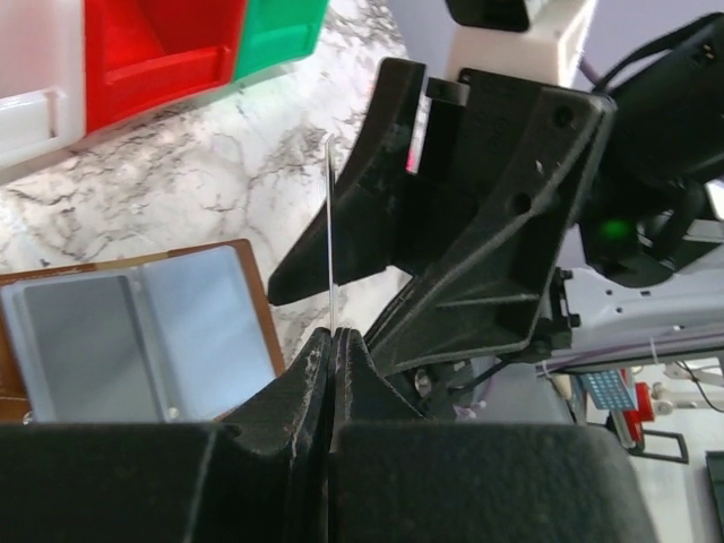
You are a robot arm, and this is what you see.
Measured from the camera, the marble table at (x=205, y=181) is three hundred twenty-nine millimetres away.
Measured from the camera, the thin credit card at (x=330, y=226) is two hundred six millimetres away.
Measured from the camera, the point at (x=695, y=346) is seven hundred twenty-two millimetres away.
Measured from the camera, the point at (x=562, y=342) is four hundred fifty-eight millimetres away.
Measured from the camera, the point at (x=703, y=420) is two thousand five hundred thirteen millimetres away.
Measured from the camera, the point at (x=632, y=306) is four hundred thirty-one millimetres away.
